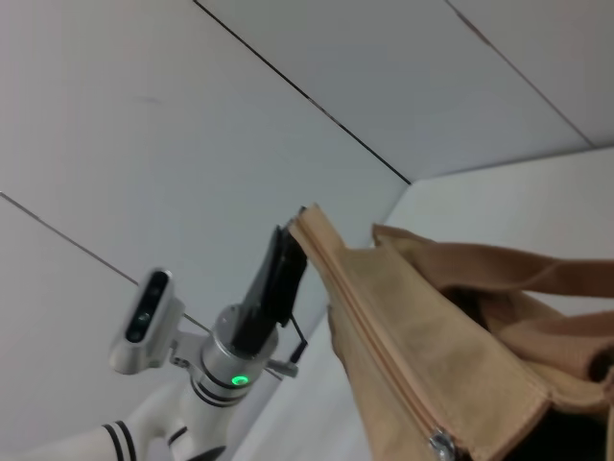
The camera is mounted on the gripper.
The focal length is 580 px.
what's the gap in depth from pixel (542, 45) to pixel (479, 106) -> My estimate is 13.6cm.
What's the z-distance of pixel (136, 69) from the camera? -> Its depth is about 86.9cm.
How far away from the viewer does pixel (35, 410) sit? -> 84.4cm.
